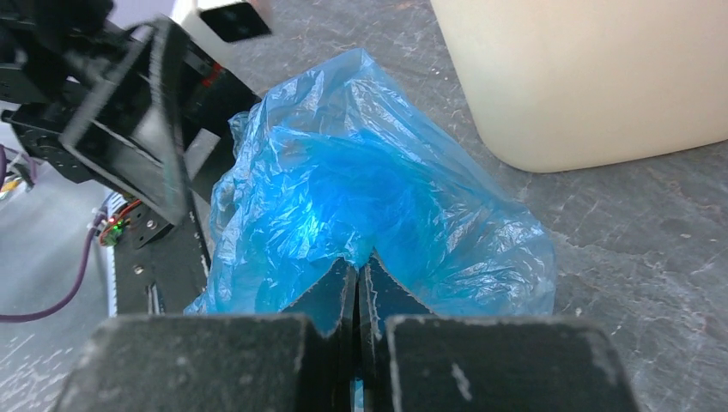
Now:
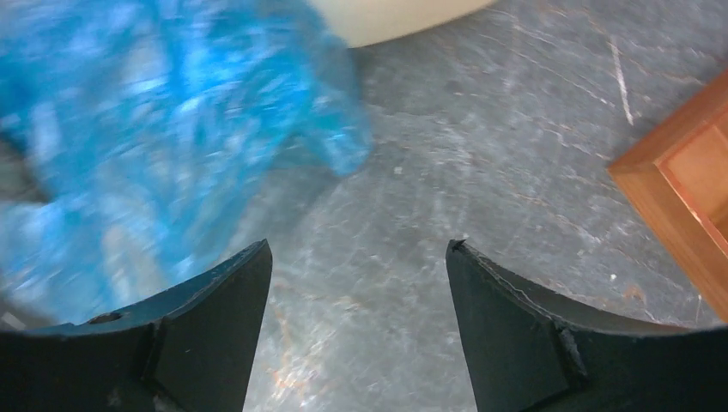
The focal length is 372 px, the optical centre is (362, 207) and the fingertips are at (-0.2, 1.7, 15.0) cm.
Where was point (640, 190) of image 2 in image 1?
out of view
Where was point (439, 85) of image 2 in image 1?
[656, 222]
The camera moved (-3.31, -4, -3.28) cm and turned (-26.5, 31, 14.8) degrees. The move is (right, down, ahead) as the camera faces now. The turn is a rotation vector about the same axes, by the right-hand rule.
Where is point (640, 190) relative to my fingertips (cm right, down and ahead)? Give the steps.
Match in image 1: out of view, so can't triangulate
Depth ≈ 27.0 cm
Right of the camera ≈ 20.4 cm
Down from the camera ≈ -1.3 cm
Offset = (right, down, depth) - fingertips = (20.4, -1.3, 27.0) - (-0.2, 1.7, 15.0) = (20.6, -3.0, 12.0) cm
Is that point where the fingertips would close? no
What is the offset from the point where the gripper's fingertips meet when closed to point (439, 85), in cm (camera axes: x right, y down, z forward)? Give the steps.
Match in image 1: (656, 222)
Lens distortion: small
Corrected for the turn = (656, 222) rotated by (26.5, -31, -14.8) degrees = (399, 9)
Shift in y = 9 - 85 = -76 px
Pixels from centre = 9 - 207 = -198 px
Depth = (focal length × move down - pixels from centre × move ahead) / shift = (372 × (-4) - (-198) × (-3.28)) / (-76) = (-1488 - 649.44) / (-76) = -2137.44 / (-76) = 28.1 cm
Right of the camera = (x - centre x) × depth / focal length = (439 - 362) × 28.1 / 372 = 5.8 cm
Down from the camera = (y - centre y) × depth / focal length = (85 - 207) × 28.1 / 372 = -9.2 cm
Offset = (right, down, depth) - fingertips = (5.8, -9.2, 28.1) - (-0.2, 1.7, 15.0) = (6.0, -10.9, 13.1) cm
Is that point where the fingertips would close? no
